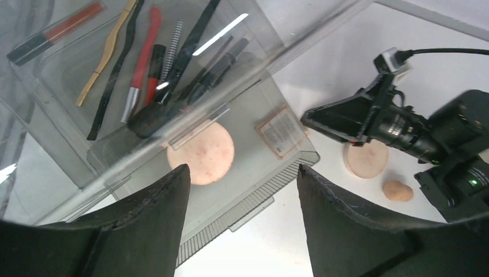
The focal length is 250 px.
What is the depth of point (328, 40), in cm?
44.6
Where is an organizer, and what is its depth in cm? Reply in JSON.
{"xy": [46, 194], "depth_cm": 35.3}
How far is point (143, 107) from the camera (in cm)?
26.9
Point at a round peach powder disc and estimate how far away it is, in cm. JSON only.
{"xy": [206, 153], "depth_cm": 33.2}
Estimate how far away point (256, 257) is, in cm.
42.3
